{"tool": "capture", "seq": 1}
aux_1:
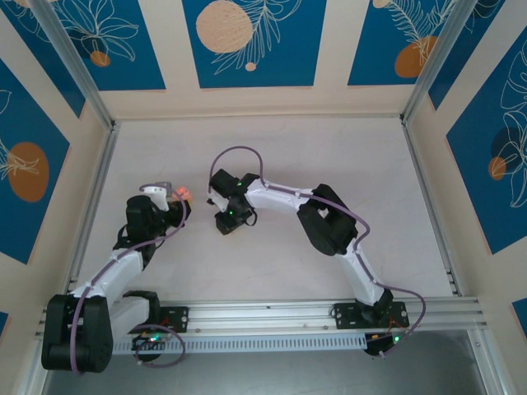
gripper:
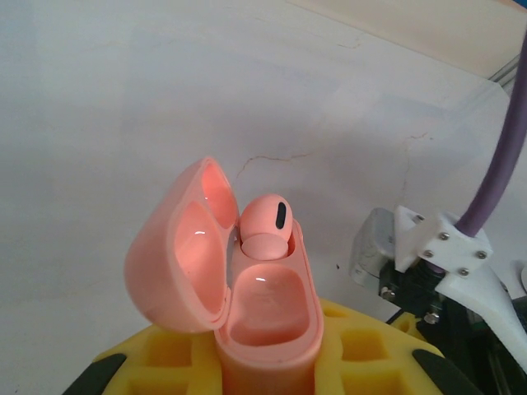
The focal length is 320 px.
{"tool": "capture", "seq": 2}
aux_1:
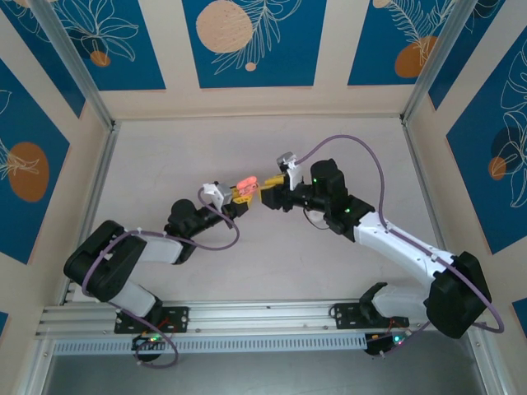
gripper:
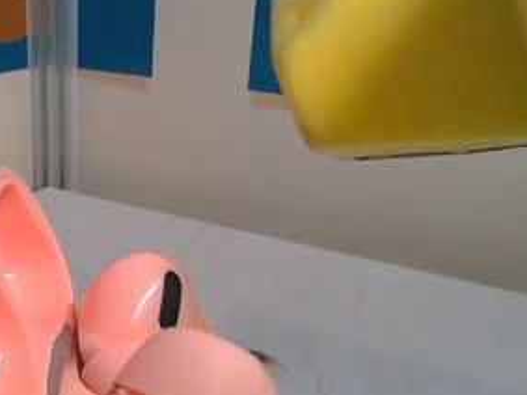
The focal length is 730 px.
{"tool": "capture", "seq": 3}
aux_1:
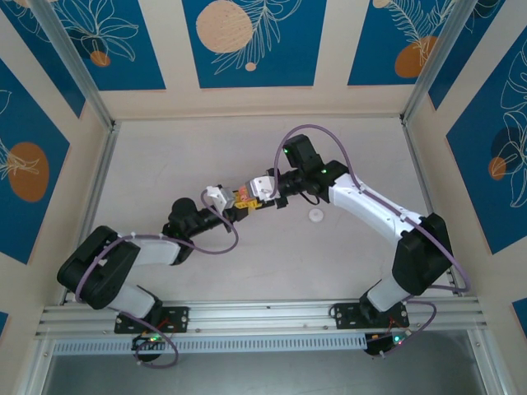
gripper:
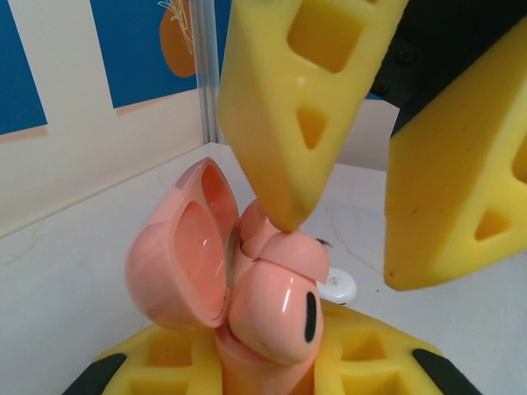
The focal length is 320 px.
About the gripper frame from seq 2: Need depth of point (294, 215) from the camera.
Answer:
I'd say 30.5 inches.
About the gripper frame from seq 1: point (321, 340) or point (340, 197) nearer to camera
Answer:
I'd say point (321, 340).
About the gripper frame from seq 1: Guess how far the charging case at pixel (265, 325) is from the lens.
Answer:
Depth: 2.7 inches.
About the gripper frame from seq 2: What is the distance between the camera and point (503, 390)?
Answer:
The camera is 19.6 inches from point (503, 390).
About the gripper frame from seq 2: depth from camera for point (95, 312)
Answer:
It's roughly 3.3 inches from the lens.
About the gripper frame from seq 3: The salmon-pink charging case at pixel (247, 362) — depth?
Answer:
That's 2.2 inches.
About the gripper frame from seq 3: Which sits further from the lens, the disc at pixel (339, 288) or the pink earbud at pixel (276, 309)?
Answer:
Farther: the disc
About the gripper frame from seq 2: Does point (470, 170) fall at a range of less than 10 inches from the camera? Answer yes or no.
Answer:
no
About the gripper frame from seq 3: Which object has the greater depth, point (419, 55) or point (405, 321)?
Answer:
Point (405, 321) is more distant.
